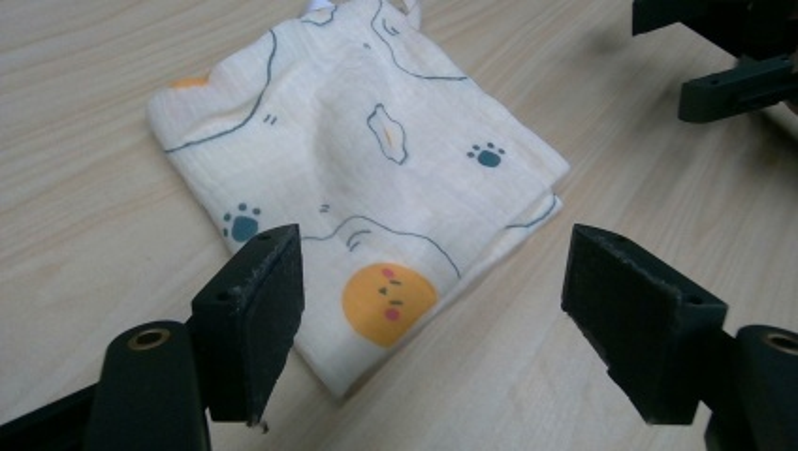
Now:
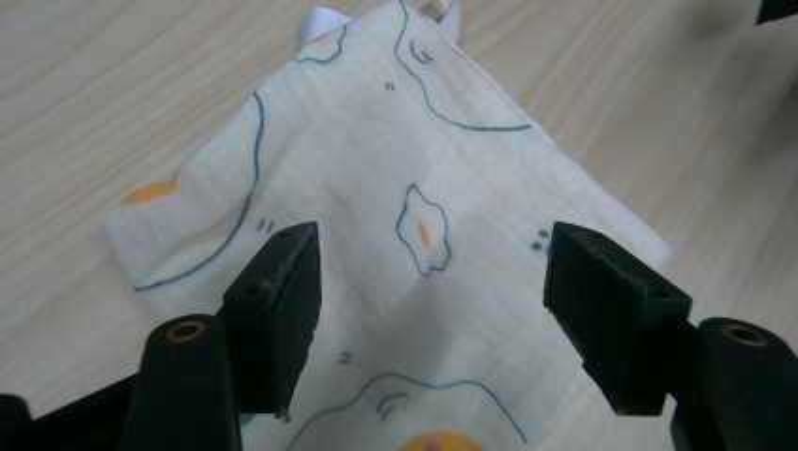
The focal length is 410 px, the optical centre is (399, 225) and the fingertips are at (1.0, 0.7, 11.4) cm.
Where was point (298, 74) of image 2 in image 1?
[301, 27]
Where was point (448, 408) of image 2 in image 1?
[402, 247]
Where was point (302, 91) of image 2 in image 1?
[303, 37]
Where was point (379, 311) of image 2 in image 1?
[352, 172]
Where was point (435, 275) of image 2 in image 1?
[396, 165]
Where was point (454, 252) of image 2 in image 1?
[409, 154]
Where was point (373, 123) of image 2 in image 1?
[354, 61]
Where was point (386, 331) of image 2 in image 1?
[357, 186]
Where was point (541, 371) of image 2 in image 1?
[471, 227]
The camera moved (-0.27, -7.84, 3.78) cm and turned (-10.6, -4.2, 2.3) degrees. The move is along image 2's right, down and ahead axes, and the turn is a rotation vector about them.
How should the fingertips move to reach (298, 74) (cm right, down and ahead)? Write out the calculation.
Same point in image 1: (301, 27)
Lens distortion: small
Corrected for the turn = (301, 27) rotated by (10.6, 4.2, -2.3) degrees = (313, -68)
Disparity in y = -68 - 74 = -142 px
Pixels from centre = -68 - 225 = -293 px
Depth = (focal length * move down - pixels from centre * move ahead) / disparity = (410 * (-7.84) - (-293) * 3.78) / (-142) = (-3214.4 - (-1107.54)) / (-142) = -2106.86 / (-142) = 14.8 cm
Right of the camera = (x - centre x) * depth / focal length = (298 - 399) * 14.8 / 410 = -3.6 cm
Down from the camera = (y - centre y) * depth / focal length = (74 - 225) * 14.8 / 410 = -5.5 cm
Offset = (right, down, depth) - fingertips = (-3.6, -5.5, 14.8) - (1.0, 0.7, 11.4) = (-4.6, -6.2, 3.4) cm
Would closing now pinch that exact spot? no
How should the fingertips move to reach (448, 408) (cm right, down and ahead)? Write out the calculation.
Same point in image 1: (402, 247)
Lens distortion: small
Corrected for the turn = (402, 247) rotated by (10.6, 4.2, -2.3) degrees = (432, 170)
Disparity in y = 170 - 408 = -238 px
Pixels from centre = 170 - 225 = -55 px
Depth = (focal length * move down - pixels from centre * move ahead) / disparity = (410 * (-7.84) - (-55) * 3.78) / (-238) = (-3214.4 - (-207.9)) / (-238) = -3006.5 / (-238) = 12.6 cm
Right of the camera = (x - centre x) * depth / focal length = (448 - 399) * 12.6 / 410 = 1.5 cm
Down from the camera = (y - centre y) * depth / focal length = (408 - 225) * 12.6 / 410 = 5.6 cm
Offset = (right, down, depth) - fingertips = (1.5, 5.6, 12.6) - (1.0, 0.7, 11.4) = (0.5, 4.9, 1.2) cm
Would closing now pinch that exact spot? no
